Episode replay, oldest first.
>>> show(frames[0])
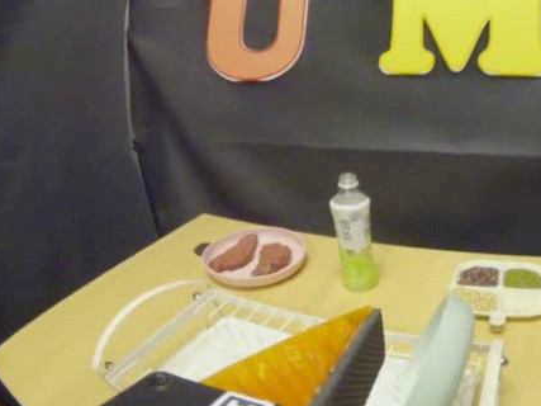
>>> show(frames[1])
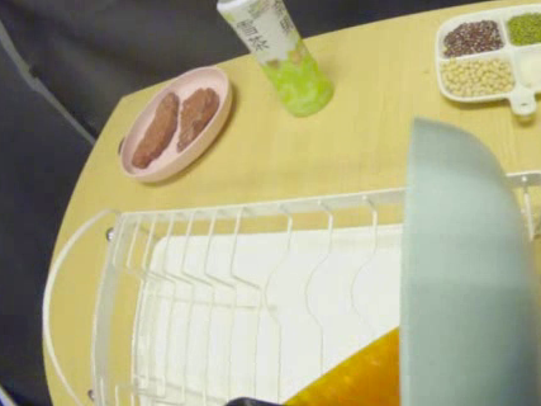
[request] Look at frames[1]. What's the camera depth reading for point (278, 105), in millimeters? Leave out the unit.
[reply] 524
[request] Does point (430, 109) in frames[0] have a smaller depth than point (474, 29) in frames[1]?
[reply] no
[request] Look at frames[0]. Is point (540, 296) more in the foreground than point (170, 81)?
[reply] yes
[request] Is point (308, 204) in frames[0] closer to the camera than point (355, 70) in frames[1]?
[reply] no
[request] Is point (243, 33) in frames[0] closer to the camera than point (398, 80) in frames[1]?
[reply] no
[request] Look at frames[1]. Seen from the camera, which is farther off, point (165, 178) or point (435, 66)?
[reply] point (165, 178)
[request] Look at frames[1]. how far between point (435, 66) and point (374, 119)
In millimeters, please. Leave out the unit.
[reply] 109
